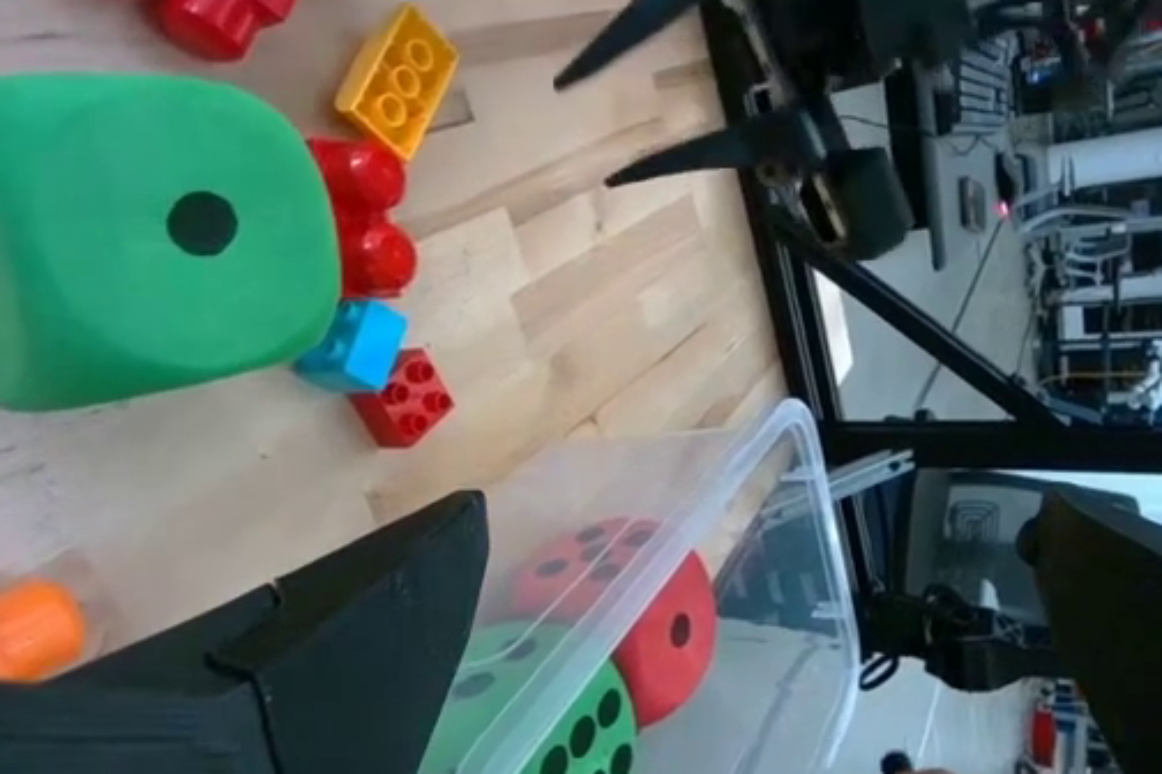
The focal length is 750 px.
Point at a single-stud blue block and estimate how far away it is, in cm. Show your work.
Pixel: (346, 367)
Edges: (332, 390), (376, 303)
Span in pixels = √((376 − 332)² + (390 − 303)²) = 97 px
Real span ≈ 3.8 cm
Depth = focal length × real span ÷ span in pixels = 750 × 3.8 ÷ 97 = 29.4 cm
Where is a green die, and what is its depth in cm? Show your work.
Pixel: (141, 249)
Edges: (141, 77), (141, 392)
Span in pixels = 392 − 77 = 315 px
Real span ≈ 7.8 cm
Depth = focal length × real span ÷ span in pixels = 750 × 7.8 ÷ 315 = 18.6 cm
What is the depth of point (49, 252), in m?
0.165
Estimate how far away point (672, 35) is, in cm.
54.3
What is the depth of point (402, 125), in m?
0.322
